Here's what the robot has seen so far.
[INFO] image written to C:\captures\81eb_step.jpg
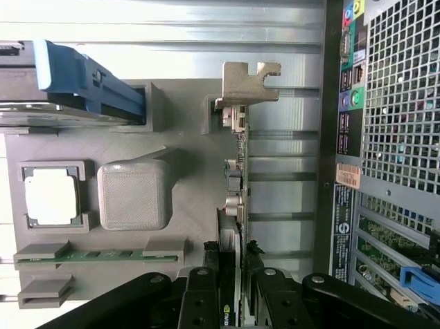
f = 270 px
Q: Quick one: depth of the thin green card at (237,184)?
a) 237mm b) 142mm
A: b
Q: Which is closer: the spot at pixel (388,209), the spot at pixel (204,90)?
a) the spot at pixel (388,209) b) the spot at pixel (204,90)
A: a
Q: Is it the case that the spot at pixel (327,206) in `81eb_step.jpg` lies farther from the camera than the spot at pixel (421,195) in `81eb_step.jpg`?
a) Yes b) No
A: a
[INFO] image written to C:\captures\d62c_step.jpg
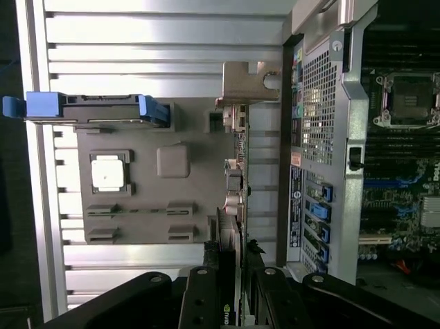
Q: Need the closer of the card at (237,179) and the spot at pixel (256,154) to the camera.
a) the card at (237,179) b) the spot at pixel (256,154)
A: a
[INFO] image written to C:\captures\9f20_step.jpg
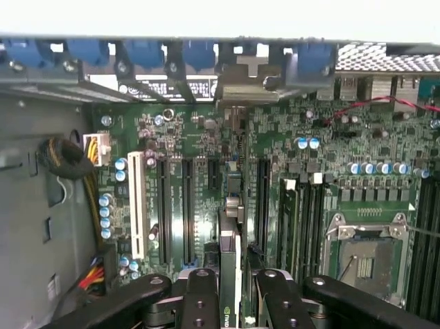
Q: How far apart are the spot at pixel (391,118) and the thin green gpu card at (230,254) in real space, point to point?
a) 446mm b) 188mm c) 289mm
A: b
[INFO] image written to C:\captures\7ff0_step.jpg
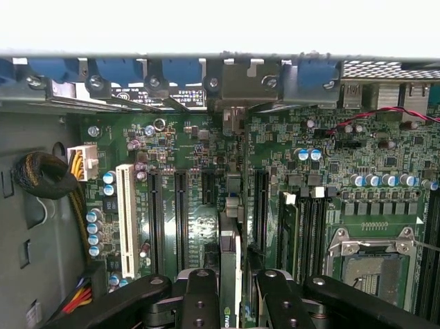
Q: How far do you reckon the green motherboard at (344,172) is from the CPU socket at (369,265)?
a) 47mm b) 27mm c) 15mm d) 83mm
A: d
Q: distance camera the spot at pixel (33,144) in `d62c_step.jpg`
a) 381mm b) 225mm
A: a
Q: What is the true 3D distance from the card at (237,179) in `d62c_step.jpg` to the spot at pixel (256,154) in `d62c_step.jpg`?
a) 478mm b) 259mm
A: b
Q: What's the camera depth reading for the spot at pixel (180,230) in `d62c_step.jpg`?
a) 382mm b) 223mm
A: a
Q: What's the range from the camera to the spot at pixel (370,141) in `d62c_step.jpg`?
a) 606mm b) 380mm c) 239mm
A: b
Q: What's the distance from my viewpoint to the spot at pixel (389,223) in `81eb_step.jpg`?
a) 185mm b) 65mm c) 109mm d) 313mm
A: a
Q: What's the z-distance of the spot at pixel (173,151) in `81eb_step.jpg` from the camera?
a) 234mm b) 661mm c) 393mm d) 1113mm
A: a
